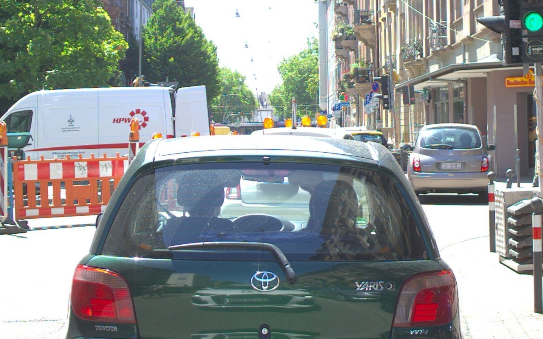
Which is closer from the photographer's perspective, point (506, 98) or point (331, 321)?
point (331, 321)

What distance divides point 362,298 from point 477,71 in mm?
31283

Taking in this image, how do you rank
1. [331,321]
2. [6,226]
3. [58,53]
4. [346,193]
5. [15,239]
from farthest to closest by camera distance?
[58,53] → [6,226] → [15,239] → [346,193] → [331,321]

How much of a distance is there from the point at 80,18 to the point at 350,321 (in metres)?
36.8

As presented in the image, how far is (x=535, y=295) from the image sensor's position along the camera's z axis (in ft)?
36.4

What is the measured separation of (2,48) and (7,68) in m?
3.50

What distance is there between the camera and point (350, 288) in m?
4.43

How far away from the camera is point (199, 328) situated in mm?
4488

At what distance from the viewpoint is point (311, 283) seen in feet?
14.6

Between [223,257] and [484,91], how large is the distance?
113ft

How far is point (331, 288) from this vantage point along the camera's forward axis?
4463mm

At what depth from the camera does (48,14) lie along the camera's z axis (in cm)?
4024

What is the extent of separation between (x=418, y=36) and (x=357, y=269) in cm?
5223

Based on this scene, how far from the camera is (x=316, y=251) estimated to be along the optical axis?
15.9 feet

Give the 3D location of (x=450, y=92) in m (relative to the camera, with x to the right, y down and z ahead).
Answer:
(6.83, -2.90, 46.37)

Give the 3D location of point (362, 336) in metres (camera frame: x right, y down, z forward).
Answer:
(0.33, 0.61, 4.47)

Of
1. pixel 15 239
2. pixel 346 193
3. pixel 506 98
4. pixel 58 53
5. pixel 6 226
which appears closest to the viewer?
pixel 346 193

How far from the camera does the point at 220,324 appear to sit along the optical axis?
4478 mm

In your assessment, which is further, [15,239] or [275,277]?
[15,239]

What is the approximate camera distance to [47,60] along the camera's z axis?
38480 mm

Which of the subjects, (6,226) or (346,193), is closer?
(346,193)

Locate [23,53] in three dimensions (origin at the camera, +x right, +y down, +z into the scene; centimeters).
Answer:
(-844, -394, 4149)

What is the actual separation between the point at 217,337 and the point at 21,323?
19.2 feet
